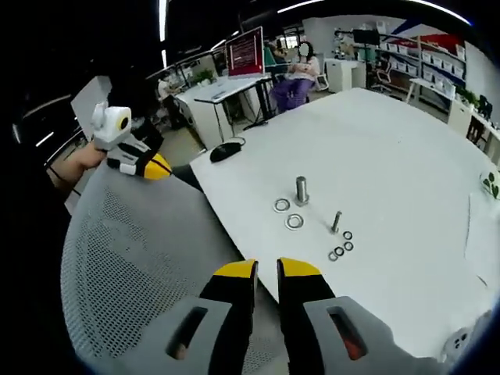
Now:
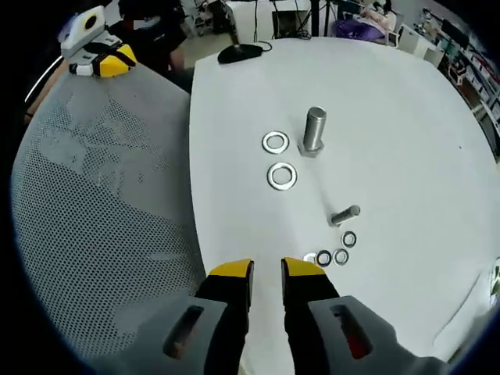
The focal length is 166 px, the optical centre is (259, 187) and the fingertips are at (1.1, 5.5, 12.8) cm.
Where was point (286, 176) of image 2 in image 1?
[297, 221]
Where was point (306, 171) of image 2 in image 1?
[306, 213]
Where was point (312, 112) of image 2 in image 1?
[298, 180]
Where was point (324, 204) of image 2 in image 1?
[325, 225]
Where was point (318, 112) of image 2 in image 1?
[301, 178]
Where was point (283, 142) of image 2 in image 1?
[286, 204]
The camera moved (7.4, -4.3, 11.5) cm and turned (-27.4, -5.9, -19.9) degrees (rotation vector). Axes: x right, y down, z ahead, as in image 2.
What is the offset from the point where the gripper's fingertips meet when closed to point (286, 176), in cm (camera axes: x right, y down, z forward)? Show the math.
Match in image 1: (297, 221)
Lens distortion: small
Without the rotation = (297, 221) rotated by (27.4, 5.9, 19.9) degrees = (315, 156)
Disparity in x = 315 - 286 = 29 px
Pixels from centre = 315 - 259 = 56 px
Depth = (focal length × move right - pixels from centre × move ahead) / disparity = (166 × 7.4 - 56 × 11.5) / 29 = (1228.4 - 644) / 29 = 584.4 / 29 = 20.2 cm
Right of the camera = (x - centre x) × depth / focal length = (286 - 259) × 20.2 / 166 = 3.3 cm
Down from the camera = (y - centre y) × depth / focal length = (176 - 187) × 20.2 / 166 = -1.3 cm
Offset = (right, down, depth) - fingertips = (3.3, -1.3, 20.2) - (1.1, 5.5, 12.8) = (2.2, -6.8, 7.4) cm
Between the fingers? no
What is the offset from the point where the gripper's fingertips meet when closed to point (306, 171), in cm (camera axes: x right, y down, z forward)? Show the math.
Match in image 1: (306, 213)
Lens distortion: small
Without the rotation = (306, 213) rotated by (27.4, 5.9, 19.9) degrees = (328, 152)
Disparity in x = 328 - 306 = 22 px
Pixels from centre = 328 - 259 = 69 px
Depth = (focal length × move right - pixels from centre × move ahead) / disparity = (166 × 7.4 - 69 × 11.5) / 22 = (1228.4 - 793.5) / 22 = 434.9 / 22 = 19.8 cm
Right of the camera ≈ 5.9 cm
Down from the camera ≈ -1.9 cm
Offset = (right, down, depth) - fingertips = (5.9, -1.9, 19.8) - (1.1, 5.5, 12.8) = (4.8, -7.4, 7.0) cm
Between the fingers? no
